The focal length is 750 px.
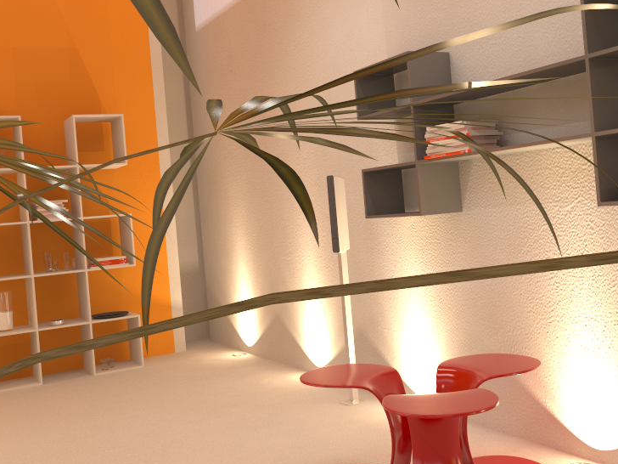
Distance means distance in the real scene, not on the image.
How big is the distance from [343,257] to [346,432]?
3.31 feet

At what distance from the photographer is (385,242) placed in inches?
171

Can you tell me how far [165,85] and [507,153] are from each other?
4.37 meters

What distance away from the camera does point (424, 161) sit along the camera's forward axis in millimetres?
3555

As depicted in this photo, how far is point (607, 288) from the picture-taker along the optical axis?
119 inches

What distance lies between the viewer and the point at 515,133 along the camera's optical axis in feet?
11.1

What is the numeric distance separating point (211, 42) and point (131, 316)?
2.38 m

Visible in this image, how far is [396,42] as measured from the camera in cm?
408

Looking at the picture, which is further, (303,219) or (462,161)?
(303,219)

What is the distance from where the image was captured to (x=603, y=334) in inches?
120

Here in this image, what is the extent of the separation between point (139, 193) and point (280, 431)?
3046 millimetres

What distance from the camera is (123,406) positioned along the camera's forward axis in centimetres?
471

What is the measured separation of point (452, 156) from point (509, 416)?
1251 mm

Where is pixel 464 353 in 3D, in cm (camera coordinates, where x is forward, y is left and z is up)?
(381, -78, -61)

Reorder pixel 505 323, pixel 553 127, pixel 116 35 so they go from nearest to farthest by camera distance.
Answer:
pixel 553 127, pixel 505 323, pixel 116 35

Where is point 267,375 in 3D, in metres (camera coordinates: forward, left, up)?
(5.29, 0.29, -1.00)

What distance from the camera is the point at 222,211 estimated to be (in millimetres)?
6424

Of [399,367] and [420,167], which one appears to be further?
[399,367]

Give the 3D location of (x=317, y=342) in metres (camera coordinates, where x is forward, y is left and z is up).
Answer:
(5.16, -0.05, -0.75)

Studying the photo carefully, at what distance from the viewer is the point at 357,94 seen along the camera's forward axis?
158 inches

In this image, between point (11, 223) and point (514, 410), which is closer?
point (514, 410)

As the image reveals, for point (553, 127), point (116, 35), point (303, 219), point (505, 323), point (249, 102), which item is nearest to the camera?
point (249, 102)

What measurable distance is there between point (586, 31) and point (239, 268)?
13.1 ft
